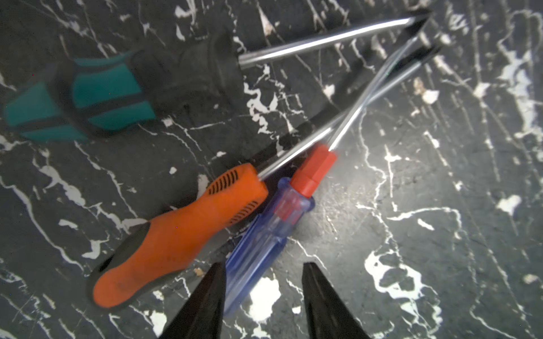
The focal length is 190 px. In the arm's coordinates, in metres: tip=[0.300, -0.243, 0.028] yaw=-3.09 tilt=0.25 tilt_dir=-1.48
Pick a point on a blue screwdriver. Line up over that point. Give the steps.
Blue screwdriver: pixel (265, 232)
Spot straight below the gripper: (265, 271)
Gap right in the image: about 0.000 m
Gap up in the image: about 0.020 m
Image right, in the arm's axes = (cos(yaw), sin(yaw)) = (cos(-3.09), sin(-3.09)) = (-0.999, -0.052)
Image up, in the arm's axes = (-sin(yaw), cos(yaw)) = (0.052, -0.999)
Move = gap right * image right + gap up * image up = 0.000 * (-0.999, -0.052) + 0.020 * (0.052, -0.999) = (0.001, -0.020) m
New position = tip + move = (0.300, -0.243) + (0.001, -0.020) = (0.301, -0.263) m
Length of the move = sqrt(0.001^2 + (-0.020)^2) = 0.02002 m
Already lined up (within 0.02 m)? 0.02002 >= 0.02, so no
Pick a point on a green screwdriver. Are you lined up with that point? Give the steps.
Green screwdriver: pixel (88, 100)
Spot straight below the gripper: (265, 271)
Gap right in the image: about -0.065 m
Gap up in the image: about 0.076 m
Image right, in the arm's axes = (cos(yaw), sin(yaw)) = (cos(-3.09), sin(-3.09)) = (-0.999, -0.052)
Image up, in the arm's axes = (-sin(yaw), cos(yaw)) = (0.052, -0.999)
Move = gap right * image right + gap up * image up = -0.065 * (-0.999, -0.052) + 0.076 * (0.052, -0.999) = (0.069, -0.073) m
New position = tip + move = (0.300, -0.243) + (0.069, -0.073) = (0.369, -0.316) m
Length of the move = sqrt(0.069^2 + (-0.073)^2) = 0.100 m
Lined up (within 0.02 m)? 0.100 >= 0.02, so no
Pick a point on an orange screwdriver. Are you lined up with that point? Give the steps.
Orange screwdriver: pixel (176, 237)
Spot straight below the gripper: (265, 271)
Gap right in the image: about -0.041 m
Gap up in the image: about 0.021 m
Image right, in the arm's axes = (cos(yaw), sin(yaw)) = (cos(-3.09), sin(-3.09)) = (-0.999, -0.052)
Image up, in the arm's axes = (-sin(yaw), cos(yaw)) = (0.052, -0.999)
Move = gap right * image right + gap up * image up = -0.041 * (-0.999, -0.052) + 0.021 * (0.052, -0.999) = (0.042, -0.019) m
New position = tip + move = (0.300, -0.243) + (0.042, -0.019) = (0.342, -0.262) m
Length of the move = sqrt(0.042^2 + (-0.019)^2) = 0.046 m
Lined up (within 0.02 m)? 0.046 >= 0.02, so no
